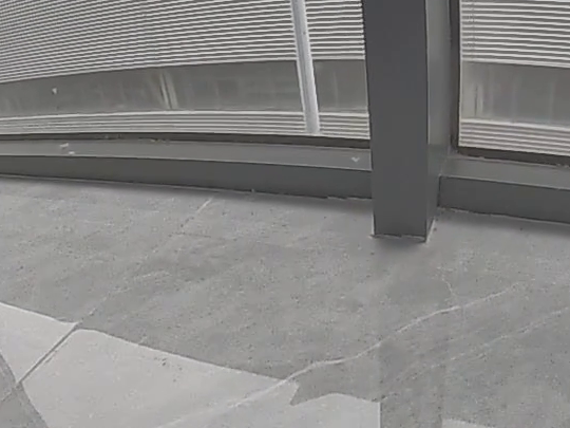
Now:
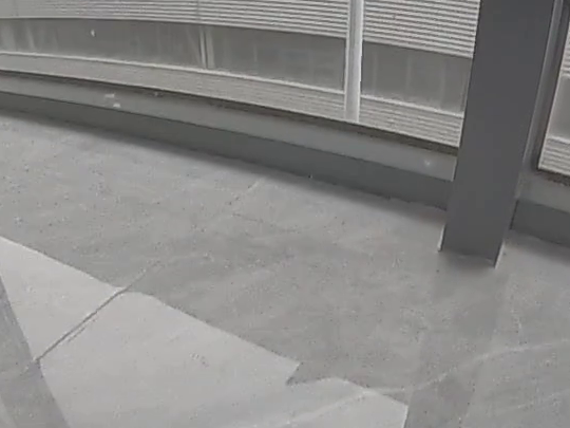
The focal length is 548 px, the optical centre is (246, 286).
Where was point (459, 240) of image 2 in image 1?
[389, 224]
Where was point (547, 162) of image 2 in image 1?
[466, 140]
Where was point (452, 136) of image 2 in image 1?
[376, 132]
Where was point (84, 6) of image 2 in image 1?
[31, 66]
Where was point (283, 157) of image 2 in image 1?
[226, 176]
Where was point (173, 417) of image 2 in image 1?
[140, 414]
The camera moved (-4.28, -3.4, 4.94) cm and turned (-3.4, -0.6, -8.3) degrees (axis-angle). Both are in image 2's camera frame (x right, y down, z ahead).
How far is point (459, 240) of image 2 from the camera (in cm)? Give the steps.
Match in image 1: (389, 224)
Lens distortion: too large to triangulate
Estimated depth ≈ 55.2 cm
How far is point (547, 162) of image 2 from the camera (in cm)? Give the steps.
Match in image 1: (466, 140)
Lens distortion: too large to triangulate
Estimated depth ≈ 59.6 cm
